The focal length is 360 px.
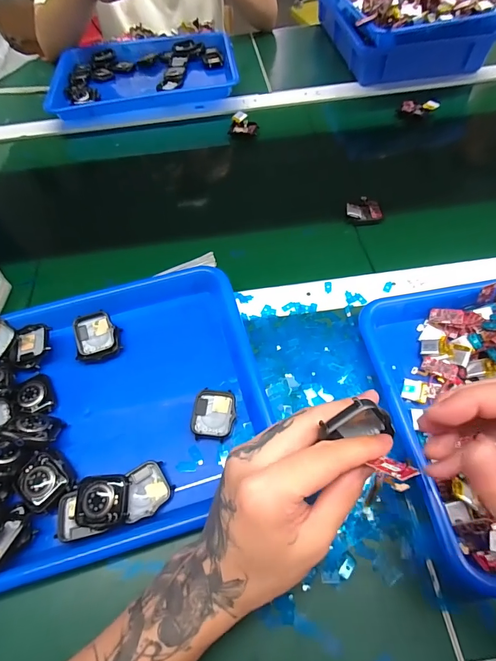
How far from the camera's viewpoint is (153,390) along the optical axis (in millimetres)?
364

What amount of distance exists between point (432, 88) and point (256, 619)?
82.2 centimetres

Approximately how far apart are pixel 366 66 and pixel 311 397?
589 millimetres

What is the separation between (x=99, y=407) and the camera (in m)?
0.353

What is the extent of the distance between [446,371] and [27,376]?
40.9cm

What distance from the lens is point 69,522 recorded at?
289 mm

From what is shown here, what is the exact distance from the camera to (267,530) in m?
0.175

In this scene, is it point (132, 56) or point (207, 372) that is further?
point (132, 56)

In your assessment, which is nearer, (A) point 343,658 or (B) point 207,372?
(A) point 343,658

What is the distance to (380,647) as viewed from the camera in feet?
0.823

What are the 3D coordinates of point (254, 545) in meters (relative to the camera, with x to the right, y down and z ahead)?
(0.003, 0.108, 0.178)

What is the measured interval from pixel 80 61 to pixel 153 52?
0.139 meters

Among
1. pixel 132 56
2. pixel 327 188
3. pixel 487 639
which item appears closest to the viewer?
pixel 487 639

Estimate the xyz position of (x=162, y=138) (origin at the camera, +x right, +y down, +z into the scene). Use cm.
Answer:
(-14.4, -32.3, 59.7)

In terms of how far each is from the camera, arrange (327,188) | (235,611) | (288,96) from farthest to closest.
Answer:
(327,188) → (288,96) → (235,611)

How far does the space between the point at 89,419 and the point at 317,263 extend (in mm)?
866

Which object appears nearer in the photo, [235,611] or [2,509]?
[235,611]

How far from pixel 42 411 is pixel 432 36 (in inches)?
29.49

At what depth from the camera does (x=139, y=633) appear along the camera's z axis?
0.201 metres

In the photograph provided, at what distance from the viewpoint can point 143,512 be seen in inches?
11.57

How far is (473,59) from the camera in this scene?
606 mm

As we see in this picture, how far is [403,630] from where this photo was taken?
0.838 feet

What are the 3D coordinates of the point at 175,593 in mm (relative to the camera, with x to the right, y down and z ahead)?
(-42, 152, 205)
